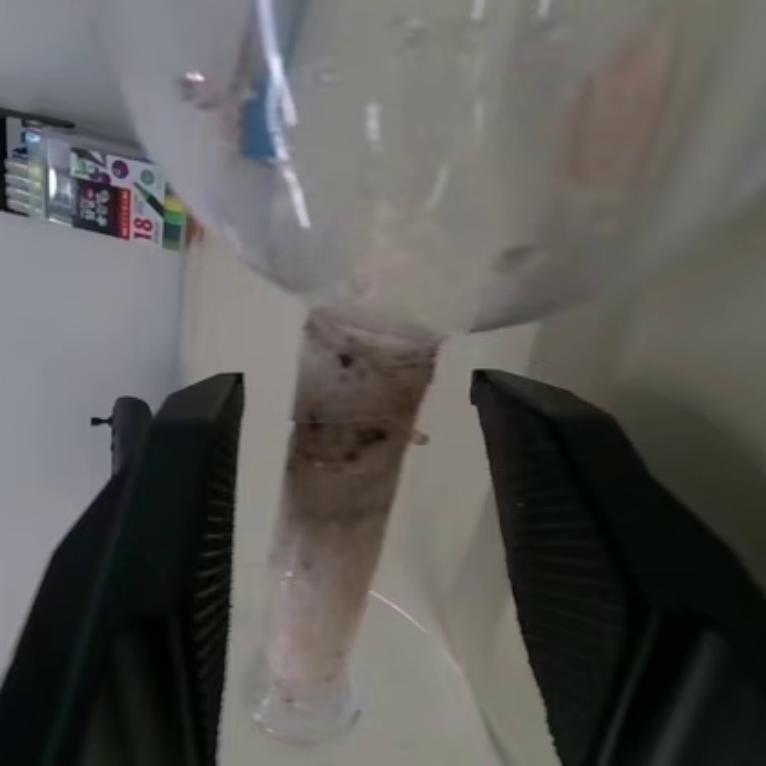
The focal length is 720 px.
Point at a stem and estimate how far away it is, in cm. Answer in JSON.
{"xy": [351, 491], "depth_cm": 9.8}
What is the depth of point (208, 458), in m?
0.07
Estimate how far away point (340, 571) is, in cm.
10.5
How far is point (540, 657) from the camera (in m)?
0.07
